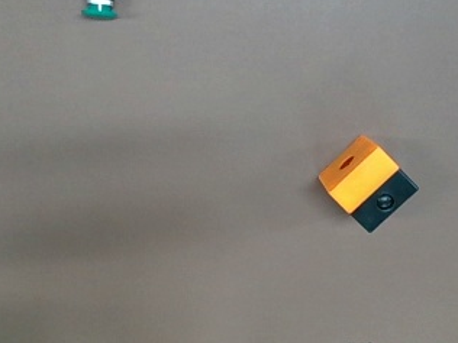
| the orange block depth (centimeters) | 58.7 |
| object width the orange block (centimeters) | 7.1 |
